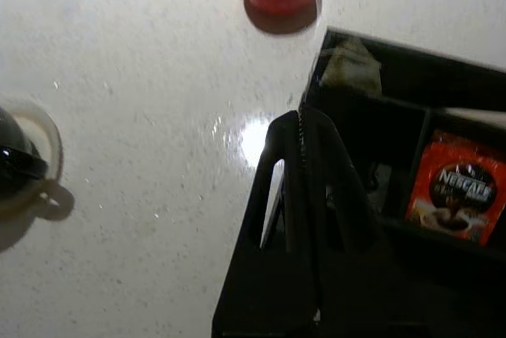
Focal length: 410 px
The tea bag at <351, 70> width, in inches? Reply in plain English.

The real width of the tea bag at <351, 70> is roughly 1.4 in.

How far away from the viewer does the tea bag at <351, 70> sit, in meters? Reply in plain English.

Looking through the camera, the tea bag at <351, 70> is about 0.275 m away.

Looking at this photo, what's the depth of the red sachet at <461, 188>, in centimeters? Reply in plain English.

The camera is separated from the red sachet at <461, 188> by 29.4 cm.

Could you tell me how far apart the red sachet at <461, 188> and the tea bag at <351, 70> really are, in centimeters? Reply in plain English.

The distance separating the red sachet at <461, 188> and the tea bag at <351, 70> is roughly 11.8 cm.

